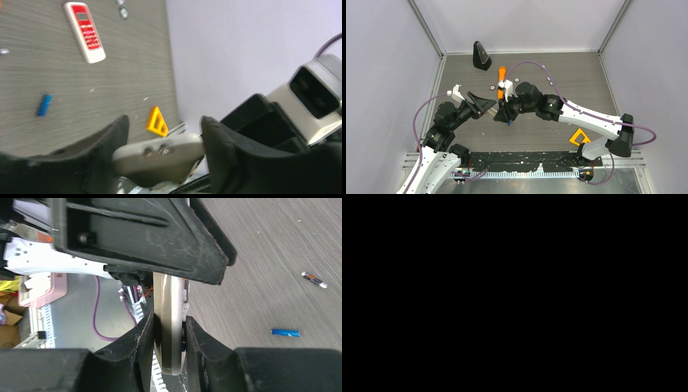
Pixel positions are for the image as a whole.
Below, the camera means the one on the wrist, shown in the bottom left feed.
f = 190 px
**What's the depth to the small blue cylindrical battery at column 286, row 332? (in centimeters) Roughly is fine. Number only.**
33

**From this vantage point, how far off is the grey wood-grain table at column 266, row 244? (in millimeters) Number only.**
376

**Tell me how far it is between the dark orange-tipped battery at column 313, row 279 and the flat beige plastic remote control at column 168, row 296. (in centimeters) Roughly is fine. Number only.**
32

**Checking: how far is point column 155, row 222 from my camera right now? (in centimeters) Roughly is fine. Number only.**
9

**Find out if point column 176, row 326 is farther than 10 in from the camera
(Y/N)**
N.

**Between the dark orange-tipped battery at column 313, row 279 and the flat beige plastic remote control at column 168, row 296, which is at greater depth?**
dark orange-tipped battery

